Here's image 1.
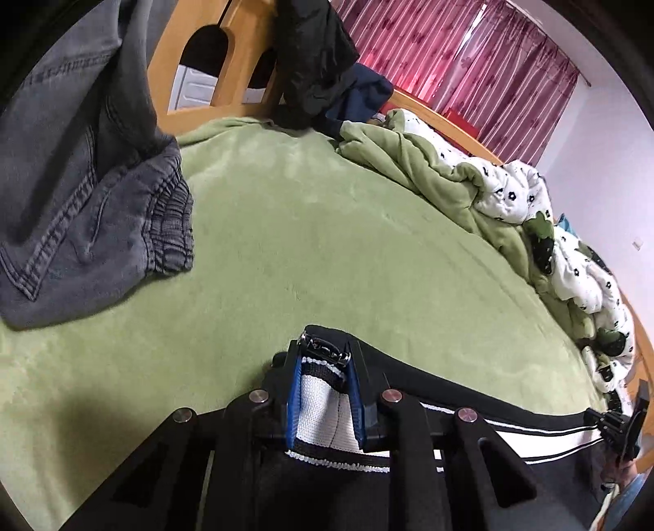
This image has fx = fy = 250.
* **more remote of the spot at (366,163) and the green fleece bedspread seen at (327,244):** spot at (366,163)
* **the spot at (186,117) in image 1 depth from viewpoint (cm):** 31
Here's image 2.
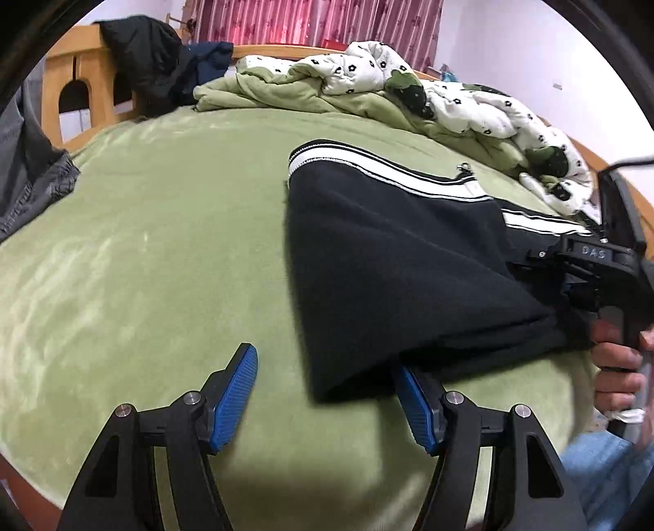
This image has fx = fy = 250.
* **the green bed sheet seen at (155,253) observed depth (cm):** 15
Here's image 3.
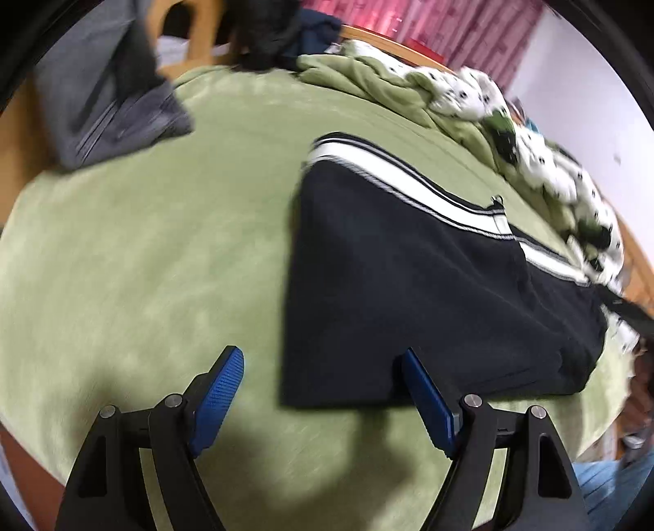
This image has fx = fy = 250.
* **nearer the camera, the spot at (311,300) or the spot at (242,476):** spot at (242,476)
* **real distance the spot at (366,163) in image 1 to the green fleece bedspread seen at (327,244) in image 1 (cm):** 42
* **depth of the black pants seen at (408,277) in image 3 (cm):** 15
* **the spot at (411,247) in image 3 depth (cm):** 17
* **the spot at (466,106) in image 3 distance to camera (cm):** 54
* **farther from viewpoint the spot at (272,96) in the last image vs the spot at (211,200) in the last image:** spot at (272,96) in the last image
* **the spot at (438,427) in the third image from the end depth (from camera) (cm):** 7
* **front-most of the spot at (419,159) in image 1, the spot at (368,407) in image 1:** spot at (368,407) in image 1
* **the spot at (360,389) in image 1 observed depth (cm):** 8
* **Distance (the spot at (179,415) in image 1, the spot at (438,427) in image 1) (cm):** 8
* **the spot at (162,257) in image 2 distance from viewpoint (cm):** 15
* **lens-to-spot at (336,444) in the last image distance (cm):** 10
